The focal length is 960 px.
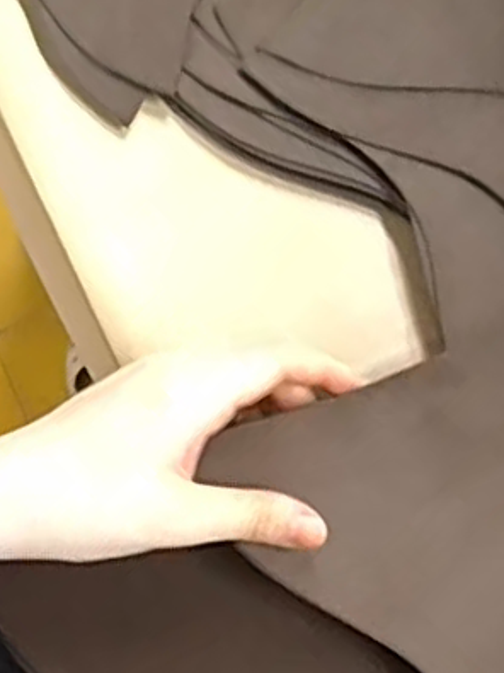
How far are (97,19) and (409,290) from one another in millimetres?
202

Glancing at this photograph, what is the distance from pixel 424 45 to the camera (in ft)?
1.524

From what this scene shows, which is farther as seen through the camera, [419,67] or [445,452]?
[419,67]

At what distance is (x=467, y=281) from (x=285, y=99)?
0.403ft

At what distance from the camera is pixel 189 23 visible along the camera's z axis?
467 mm

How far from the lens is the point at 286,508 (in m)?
0.353

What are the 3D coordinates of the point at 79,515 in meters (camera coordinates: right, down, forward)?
(-0.061, 0.063, 0.339)

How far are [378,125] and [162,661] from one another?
0.852ft

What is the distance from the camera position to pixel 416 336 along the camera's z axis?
1.479ft

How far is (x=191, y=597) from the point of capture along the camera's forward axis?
383 mm

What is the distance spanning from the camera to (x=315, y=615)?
378mm

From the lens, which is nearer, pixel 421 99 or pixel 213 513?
pixel 213 513

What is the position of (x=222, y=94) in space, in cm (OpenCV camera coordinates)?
(-1.5, -12.0, 46.5)

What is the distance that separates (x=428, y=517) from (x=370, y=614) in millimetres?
42

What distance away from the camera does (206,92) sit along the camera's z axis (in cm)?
46.4

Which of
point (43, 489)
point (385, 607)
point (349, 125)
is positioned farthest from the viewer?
point (349, 125)

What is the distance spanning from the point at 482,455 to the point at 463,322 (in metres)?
0.068

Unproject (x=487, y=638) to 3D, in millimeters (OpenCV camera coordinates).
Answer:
(84, 108, 370)

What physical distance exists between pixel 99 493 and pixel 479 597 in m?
0.146

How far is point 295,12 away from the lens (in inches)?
18.24

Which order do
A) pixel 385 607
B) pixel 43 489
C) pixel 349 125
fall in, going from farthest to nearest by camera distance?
1. pixel 349 125
2. pixel 385 607
3. pixel 43 489

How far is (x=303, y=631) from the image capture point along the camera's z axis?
379mm

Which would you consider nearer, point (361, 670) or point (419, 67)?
point (361, 670)
